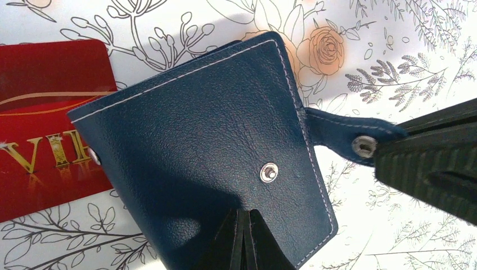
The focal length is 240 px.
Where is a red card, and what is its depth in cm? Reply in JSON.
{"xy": [55, 73], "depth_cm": 8.1}
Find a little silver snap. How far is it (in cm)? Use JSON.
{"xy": [93, 156], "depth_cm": 7.5}
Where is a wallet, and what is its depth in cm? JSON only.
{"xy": [202, 137], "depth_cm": 8.7}
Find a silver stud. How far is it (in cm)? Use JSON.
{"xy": [269, 171], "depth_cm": 10.1}
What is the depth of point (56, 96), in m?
0.081
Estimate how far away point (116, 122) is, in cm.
7.5
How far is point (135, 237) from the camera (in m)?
0.096
